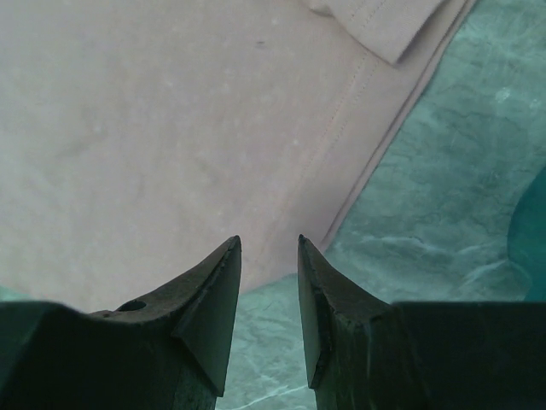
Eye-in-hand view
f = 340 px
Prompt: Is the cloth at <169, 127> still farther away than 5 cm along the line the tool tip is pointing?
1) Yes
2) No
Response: 1)

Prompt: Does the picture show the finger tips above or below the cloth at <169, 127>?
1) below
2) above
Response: 1)

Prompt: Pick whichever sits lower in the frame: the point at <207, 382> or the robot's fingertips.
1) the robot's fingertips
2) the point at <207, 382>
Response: 2)

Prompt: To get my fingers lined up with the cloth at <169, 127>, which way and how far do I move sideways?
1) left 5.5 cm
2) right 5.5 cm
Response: 1)

